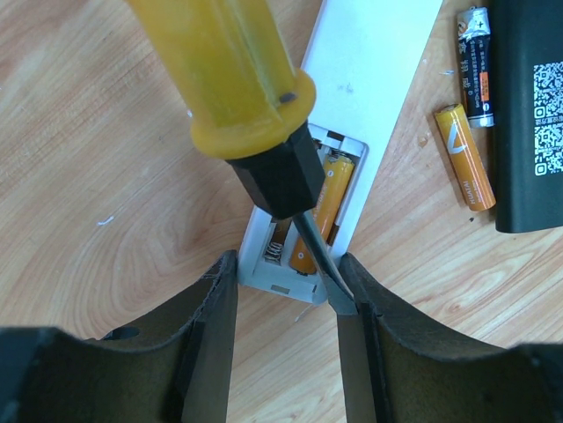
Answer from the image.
**Question:** Give me the depth of point [286, 318]. (in centimetres)
**Answer:** 16.1

**Question:** Point [441, 298] is it farther from camera than point [393, 339]? Answer yes or no.
**Answer:** yes

**Question:** Please tell me the depth of point [215, 311] as seen from the camera. (in centimetres)
**Answer:** 9.0

**Question:** For this image, determine the depth of point [91, 222]. (in centimetres)
**Answer:** 14.5

